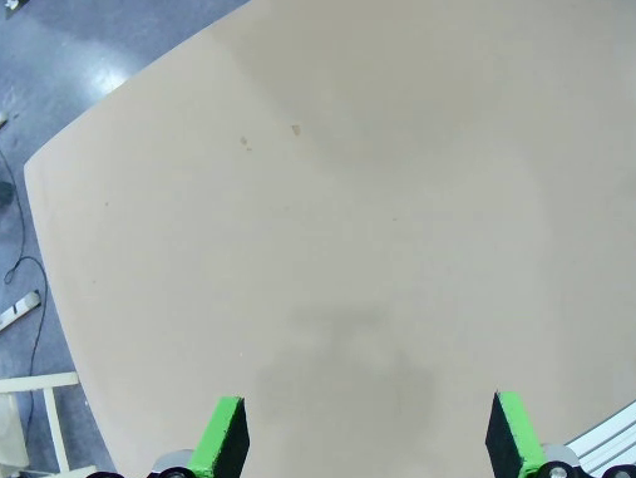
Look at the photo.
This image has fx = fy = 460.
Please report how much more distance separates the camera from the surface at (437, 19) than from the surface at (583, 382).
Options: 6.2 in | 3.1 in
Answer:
3.1 in
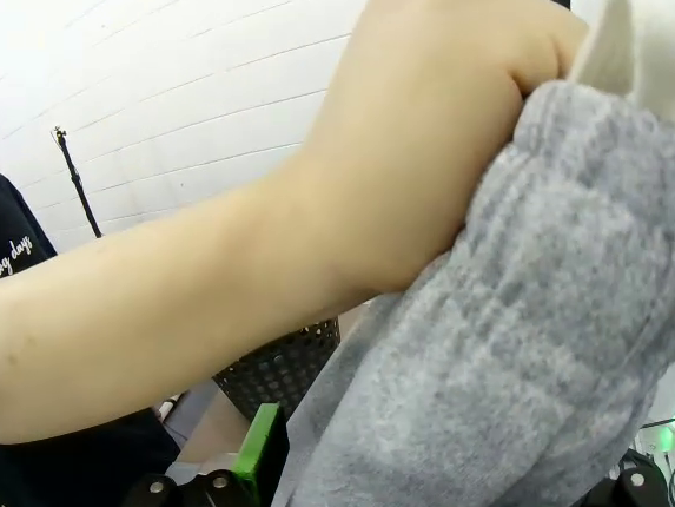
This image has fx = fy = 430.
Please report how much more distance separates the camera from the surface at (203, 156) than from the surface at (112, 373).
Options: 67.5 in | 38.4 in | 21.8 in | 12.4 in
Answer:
67.5 in
